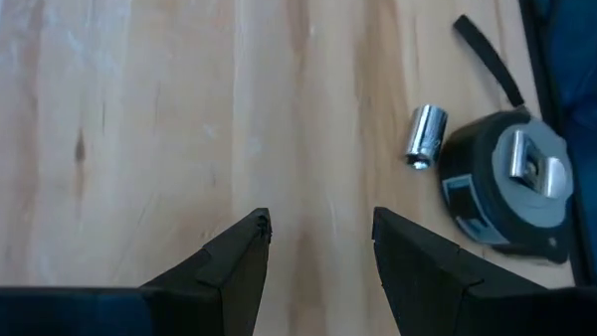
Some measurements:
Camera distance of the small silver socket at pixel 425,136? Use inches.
Roughly 5.9 in.
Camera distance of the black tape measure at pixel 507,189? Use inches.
Roughly 5.4 in.
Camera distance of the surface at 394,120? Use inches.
Roughly 6.5 in.
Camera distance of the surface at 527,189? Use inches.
Roughly 5.5 in.
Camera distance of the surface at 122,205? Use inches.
Roughly 4.7 in.
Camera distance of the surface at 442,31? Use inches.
Roughly 7.4 in.
